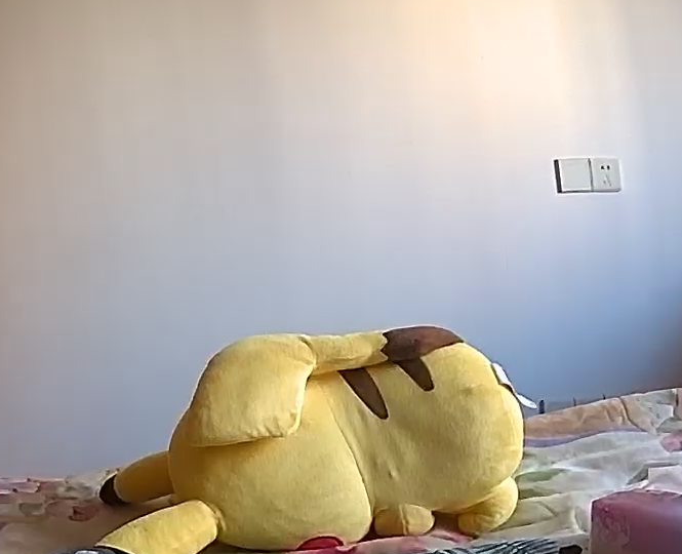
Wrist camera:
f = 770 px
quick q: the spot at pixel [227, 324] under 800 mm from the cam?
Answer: No.
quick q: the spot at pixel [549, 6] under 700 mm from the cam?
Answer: No.
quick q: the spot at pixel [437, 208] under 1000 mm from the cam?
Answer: No.
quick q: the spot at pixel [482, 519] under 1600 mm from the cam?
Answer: Yes.
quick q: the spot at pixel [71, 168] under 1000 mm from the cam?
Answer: No.
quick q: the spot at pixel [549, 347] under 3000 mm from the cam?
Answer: Yes.
